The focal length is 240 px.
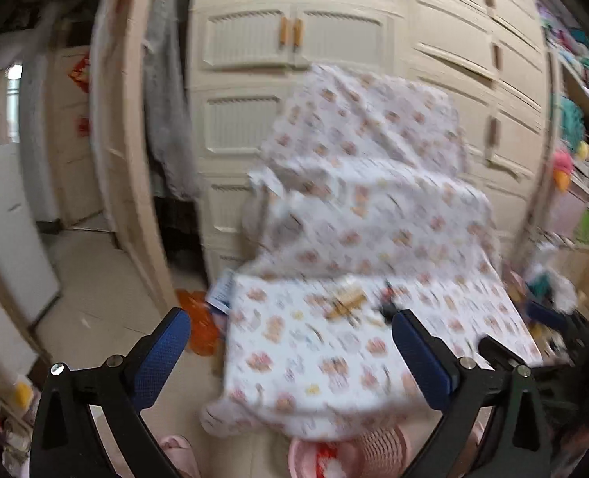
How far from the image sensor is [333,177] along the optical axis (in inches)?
13.53

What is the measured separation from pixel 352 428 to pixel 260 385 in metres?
0.17

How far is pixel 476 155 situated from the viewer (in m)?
0.60

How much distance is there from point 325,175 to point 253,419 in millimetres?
377

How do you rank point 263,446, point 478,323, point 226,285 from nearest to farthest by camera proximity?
point 478,323, point 263,446, point 226,285

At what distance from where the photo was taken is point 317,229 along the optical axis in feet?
1.16

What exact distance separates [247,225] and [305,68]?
1.334 feet

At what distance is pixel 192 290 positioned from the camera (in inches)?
39.15

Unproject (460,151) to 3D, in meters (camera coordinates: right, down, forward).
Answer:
(0.461, -0.241, 0.514)

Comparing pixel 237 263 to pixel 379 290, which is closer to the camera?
pixel 379 290

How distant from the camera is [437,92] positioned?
1.473 ft

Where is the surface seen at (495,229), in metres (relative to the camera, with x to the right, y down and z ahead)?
(0.417, -0.021, 0.370)

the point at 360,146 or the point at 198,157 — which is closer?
the point at 360,146

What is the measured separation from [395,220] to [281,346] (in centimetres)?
26.4

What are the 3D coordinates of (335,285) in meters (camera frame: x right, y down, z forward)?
(0.068, 0.076, 0.385)

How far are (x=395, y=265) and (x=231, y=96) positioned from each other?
1.806ft

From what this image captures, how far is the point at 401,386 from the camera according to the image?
251 millimetres

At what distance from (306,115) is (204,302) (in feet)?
2.26

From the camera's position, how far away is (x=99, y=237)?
50.80 inches

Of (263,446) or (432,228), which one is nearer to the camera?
(432,228)

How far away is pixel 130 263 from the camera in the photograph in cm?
109.2

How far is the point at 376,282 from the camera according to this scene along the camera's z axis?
0.44m

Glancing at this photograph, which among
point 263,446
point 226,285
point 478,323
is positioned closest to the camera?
point 478,323
